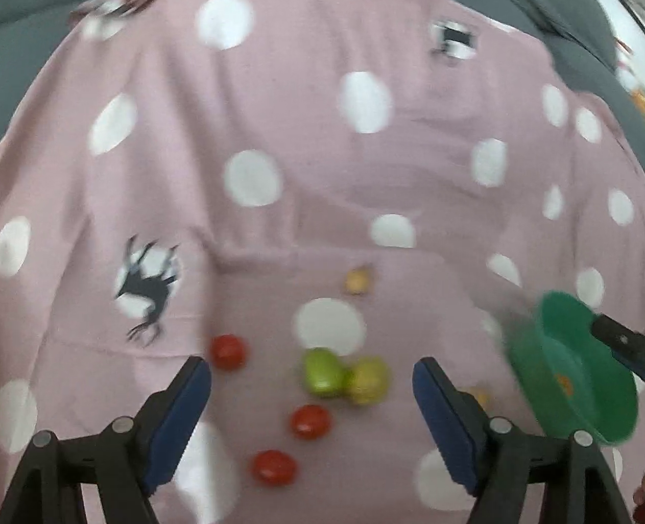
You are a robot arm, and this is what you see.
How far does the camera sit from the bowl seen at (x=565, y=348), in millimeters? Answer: 323
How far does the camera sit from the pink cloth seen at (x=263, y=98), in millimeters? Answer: 319
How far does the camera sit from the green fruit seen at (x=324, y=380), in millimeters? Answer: 224
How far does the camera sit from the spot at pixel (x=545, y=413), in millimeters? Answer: 210
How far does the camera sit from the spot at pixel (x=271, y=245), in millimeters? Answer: 318
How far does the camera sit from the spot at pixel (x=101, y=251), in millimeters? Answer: 254
